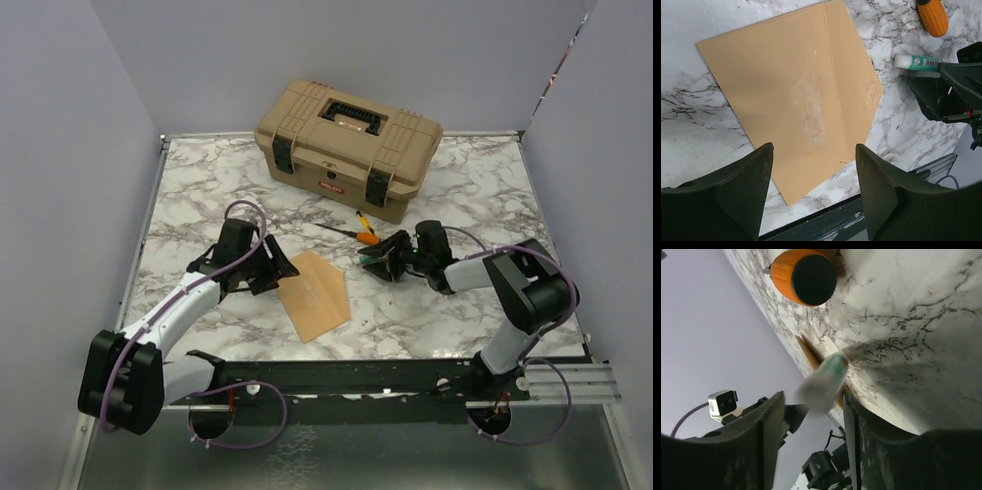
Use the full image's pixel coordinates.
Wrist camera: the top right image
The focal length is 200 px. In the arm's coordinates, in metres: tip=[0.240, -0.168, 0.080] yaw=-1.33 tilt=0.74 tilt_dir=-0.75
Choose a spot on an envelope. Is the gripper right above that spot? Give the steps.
Envelope: pixel (796, 100)
Going straight down, the gripper lands at: (775, 116)
Error right in the picture ≈ 0.024 m
Error up in the picture ≈ 0.011 m
Picture right, in the arm's axes = (cos(yaw), sin(yaw)) = (cos(-1.33), sin(-1.33)) = (0.238, -0.971)
Picture up, in the arm's axes = (-sin(yaw), cos(yaw)) = (0.971, 0.238)
Move = error right * picture right + error up * picture up = 0.024 * (0.238, -0.971) + 0.011 * (0.971, 0.238) = (0.016, -0.021) m
New position = tip + move = (0.240, -0.168) + (0.016, -0.021) = (0.256, -0.189) m
Distance to move = sqrt(0.016^2 + (-0.021)^2) = 0.026 m
Lined up (within 0.02 m)? 0.026 >= 0.02, so no
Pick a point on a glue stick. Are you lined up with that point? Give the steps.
Glue stick: pixel (916, 61)
Going straight down, the gripper lands at: (775, 116)
Error right in the picture ≈ 0.209 m
Error up in the picture ≈ 0.032 m
Picture right, in the arm's axes = (cos(yaw), sin(yaw)) = (cos(-1.33), sin(-1.33)) = (0.238, -0.971)
Picture up, in the arm's axes = (-sin(yaw), cos(yaw)) = (0.971, 0.238)
Move = error right * picture right + error up * picture up = 0.209 * (0.238, -0.971) + 0.032 * (0.971, 0.238) = (0.081, -0.195) m
New position = tip + move = (0.240, -0.168) + (0.081, -0.195) = (0.321, -0.363) m
Distance to move = sqrt(0.081^2 + (-0.195)^2) = 0.211 m
Lined up (within 0.02 m)? 0.211 >= 0.02, so no
